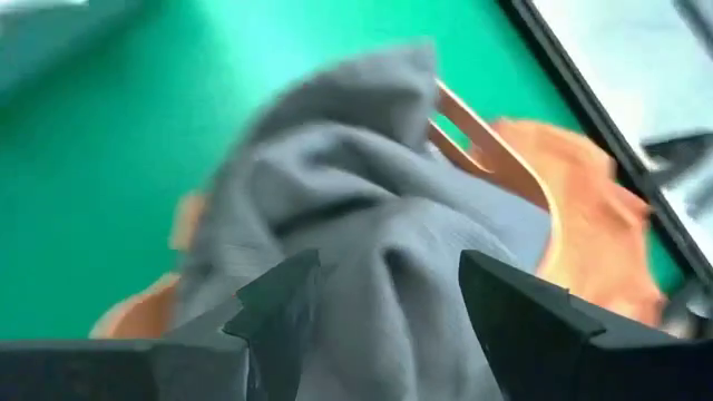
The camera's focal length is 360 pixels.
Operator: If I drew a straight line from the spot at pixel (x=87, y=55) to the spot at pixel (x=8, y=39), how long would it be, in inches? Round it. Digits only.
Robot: 3
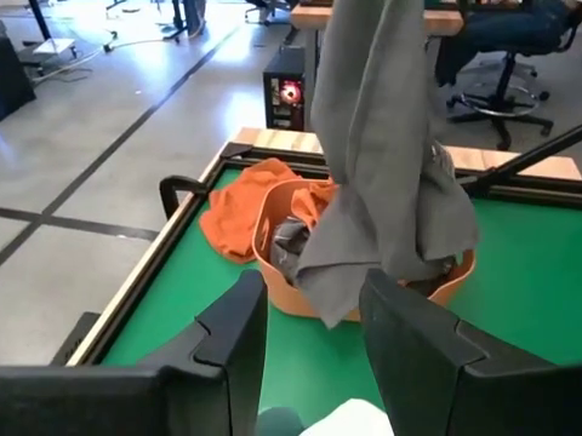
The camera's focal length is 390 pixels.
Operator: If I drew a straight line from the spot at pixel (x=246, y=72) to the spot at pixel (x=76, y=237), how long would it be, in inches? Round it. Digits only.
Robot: 96
